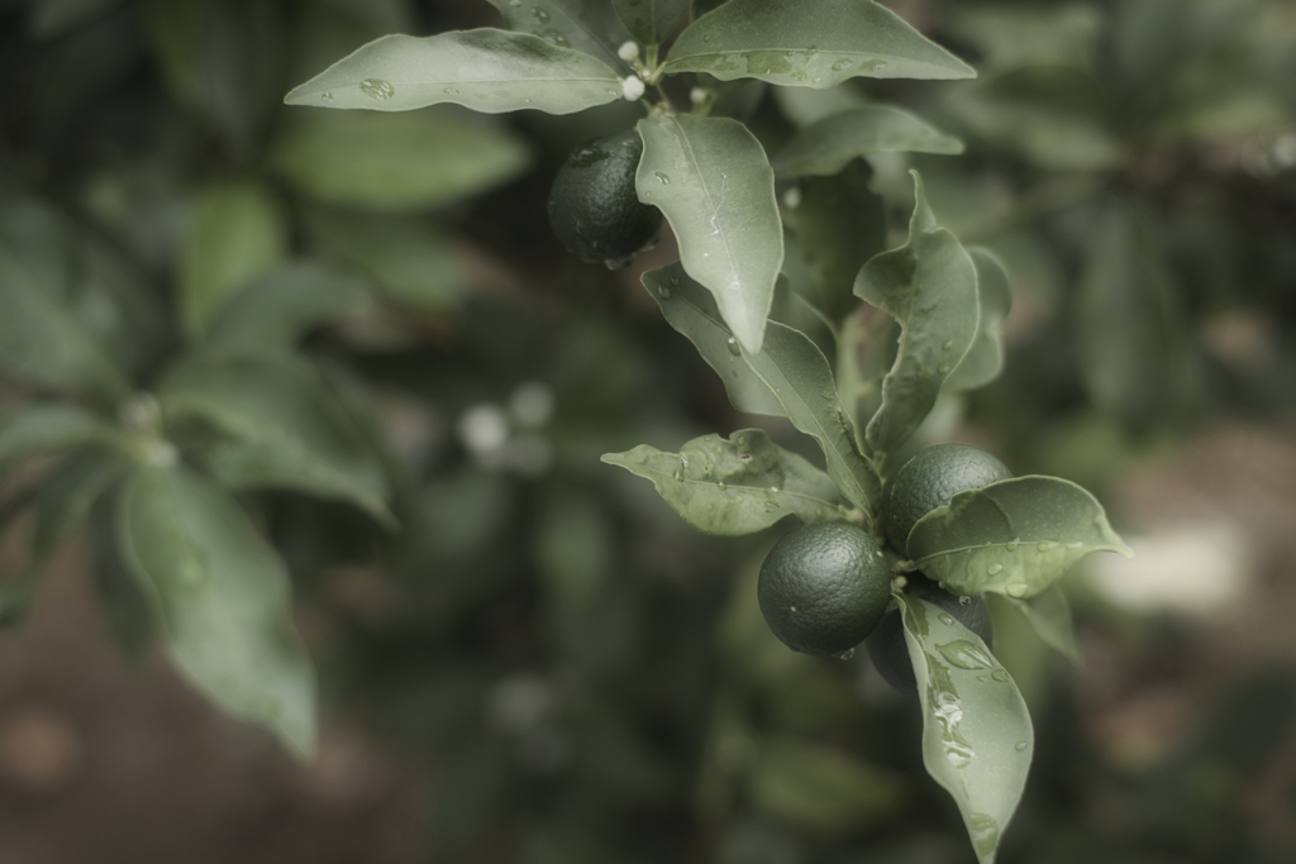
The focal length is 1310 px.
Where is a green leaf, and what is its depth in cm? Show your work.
Position in the image: (463, 75)
Opposite edges: (284, 99), (615, 72)
Apparent size = √((615 - 284)² + (99 - 72)²) = 332 px
Physical size ≈ 7.0 cm
Depth = focal length · physical size / apparent size = 1310 · 7.0 / 332 = 27.6 cm
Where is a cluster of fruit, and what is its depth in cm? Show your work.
Position in the image: (859, 569)
Opposite edges: (790, 647), (989, 454)
Apparent size = √((989 - 790)² + (647 - 454)²) = 277 px
Physical size ≈ 5.7 cm
Depth = focal length · physical size / apparent size = 1310 · 5.7 / 277 = 27.0 cm
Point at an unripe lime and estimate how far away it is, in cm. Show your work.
Position in the image: (603, 203)
Opposite edges: (600, 139), (609, 268)
Apparent size = √((609 - 600)² + (268 - 139)²) = 129 px
Physical size ≈ 2.9 cm
Depth = focal length · physical size / apparent size = 1310 · 2.9 / 129 = 29.4 cm
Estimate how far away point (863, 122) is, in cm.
31.9
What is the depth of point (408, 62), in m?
0.275
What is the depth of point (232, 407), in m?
0.396
